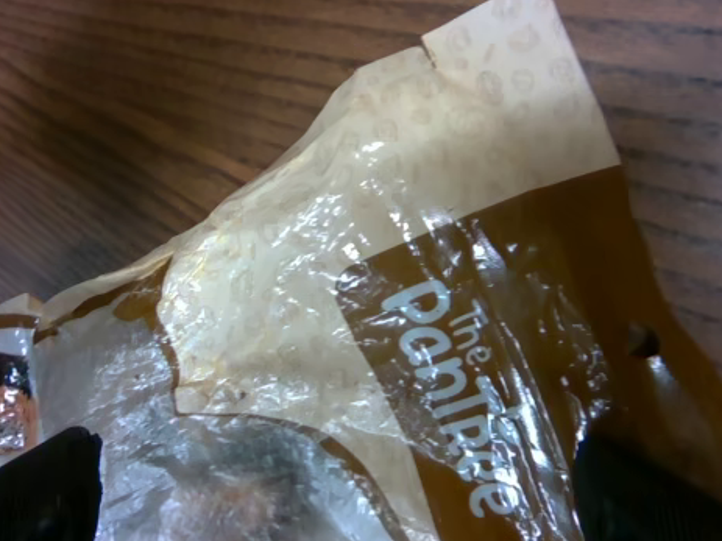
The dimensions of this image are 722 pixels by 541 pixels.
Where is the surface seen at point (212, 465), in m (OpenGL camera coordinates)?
(-0.038, -0.050, -0.129)

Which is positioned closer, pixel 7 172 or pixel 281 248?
pixel 281 248

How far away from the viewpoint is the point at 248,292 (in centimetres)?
12.6

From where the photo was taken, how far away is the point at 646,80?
103mm

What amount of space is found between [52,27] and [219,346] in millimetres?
138

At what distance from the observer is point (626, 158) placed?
105mm

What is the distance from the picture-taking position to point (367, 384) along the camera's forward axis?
120mm

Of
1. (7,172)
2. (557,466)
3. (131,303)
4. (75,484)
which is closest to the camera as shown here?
(75,484)

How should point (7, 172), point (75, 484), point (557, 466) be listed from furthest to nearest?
point (7, 172) → point (557, 466) → point (75, 484)

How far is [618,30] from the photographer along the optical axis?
0.341 feet

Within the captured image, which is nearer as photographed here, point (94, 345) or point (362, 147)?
point (362, 147)

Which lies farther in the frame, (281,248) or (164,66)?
(164,66)

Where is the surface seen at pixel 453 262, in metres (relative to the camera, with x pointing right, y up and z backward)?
(0.020, 0.002, -0.111)

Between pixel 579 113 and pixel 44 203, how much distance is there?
0.601 feet

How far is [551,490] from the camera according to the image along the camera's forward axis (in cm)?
10.8

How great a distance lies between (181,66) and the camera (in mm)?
153

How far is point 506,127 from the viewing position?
0.113 metres

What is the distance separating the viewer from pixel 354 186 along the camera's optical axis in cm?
11.8

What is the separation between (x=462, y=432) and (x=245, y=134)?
99mm

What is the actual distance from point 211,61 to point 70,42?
0.065 metres

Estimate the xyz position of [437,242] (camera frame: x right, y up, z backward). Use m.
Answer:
(0.017, 0.006, -0.112)

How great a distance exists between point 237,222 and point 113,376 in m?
0.056

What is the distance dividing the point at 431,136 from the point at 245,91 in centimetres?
6.0
